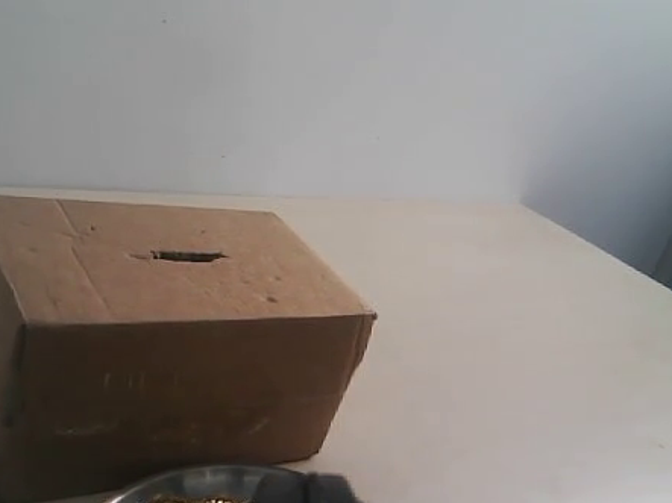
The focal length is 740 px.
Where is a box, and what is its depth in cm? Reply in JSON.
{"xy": [129, 341], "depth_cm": 33.8}
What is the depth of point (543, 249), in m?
0.96
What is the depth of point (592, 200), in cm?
122.1
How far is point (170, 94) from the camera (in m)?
0.71
